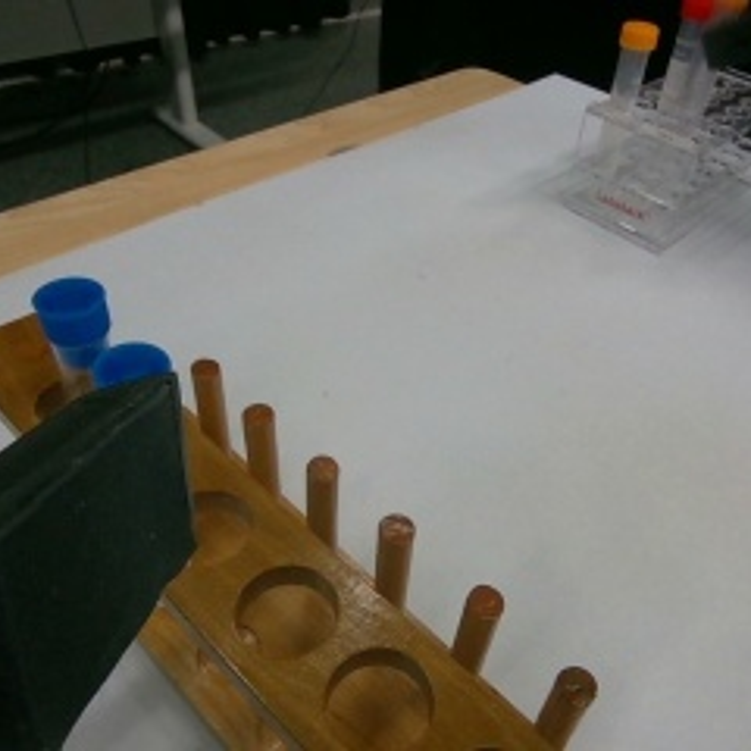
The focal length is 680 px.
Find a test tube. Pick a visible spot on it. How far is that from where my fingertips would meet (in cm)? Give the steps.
Where the fingertips would meet: at (508, 421), depth ~ 11.4 cm
Test tube: at (70, 305), depth ~ 16.9 cm
Ahead = object depth - fingertip depth = 16.9 - 11.4 = 5.5 cm
Right of the fingertips ~ -10.4 cm
Down from the fingertips ~ -2.5 cm
Distance = sqrt(ahead**2 + right**2 + down**2) = sqrt(5.5**2 + (-10.4)**2 + (-2.5)**2) = 12.0 cm
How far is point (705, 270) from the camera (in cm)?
43.5
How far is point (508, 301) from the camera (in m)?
0.39
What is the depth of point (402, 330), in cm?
36.1
